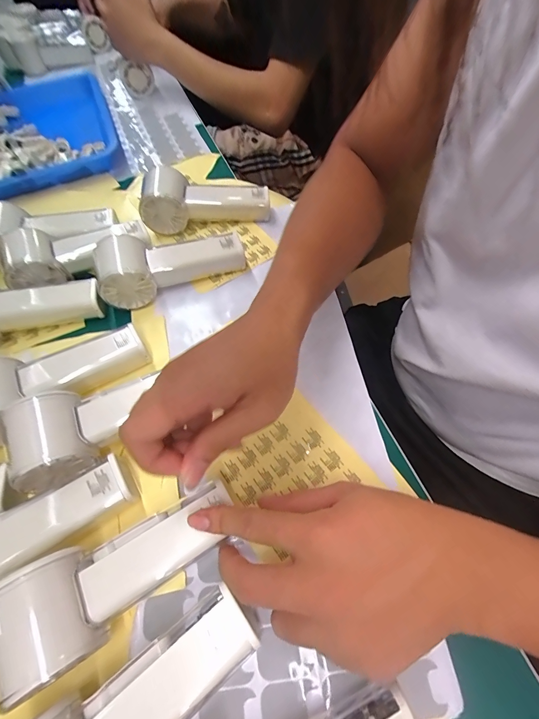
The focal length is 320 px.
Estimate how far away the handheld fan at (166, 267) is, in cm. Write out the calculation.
Edges: (94, 267), (246, 266)
True size ≈ 16.2 cm
Size in the image = √((246 − 94)² + (267 − 266)²) = 152 px
Depth = focal length × true size / size in the image = 320 × 16.2 / 152 = 34.1 cm
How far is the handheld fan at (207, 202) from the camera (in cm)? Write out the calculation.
Edges: (140, 195), (270, 217)
True size ≈ 16.1 cm
Size in the image = √((270 − 140)² + (217 − 195)²) = 132 px
Depth = focal length × true size / size in the image = 320 × 16.1 / 132 = 39.0 cm
